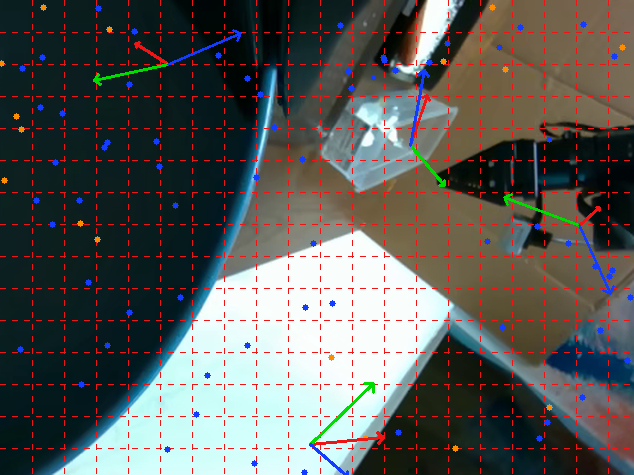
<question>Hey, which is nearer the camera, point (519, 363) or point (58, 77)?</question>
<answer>point (58, 77)</answer>
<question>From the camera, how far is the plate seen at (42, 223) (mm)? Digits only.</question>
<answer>123</answer>
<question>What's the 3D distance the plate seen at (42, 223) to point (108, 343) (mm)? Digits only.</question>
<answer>47</answer>
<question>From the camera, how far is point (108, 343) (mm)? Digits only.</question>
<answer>104</answer>
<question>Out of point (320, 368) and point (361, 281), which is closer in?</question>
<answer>point (320, 368)</answer>
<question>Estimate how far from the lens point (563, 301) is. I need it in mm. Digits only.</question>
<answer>1107</answer>
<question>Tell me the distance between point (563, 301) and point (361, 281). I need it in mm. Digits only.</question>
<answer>509</answer>
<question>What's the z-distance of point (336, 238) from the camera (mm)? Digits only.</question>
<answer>1184</answer>
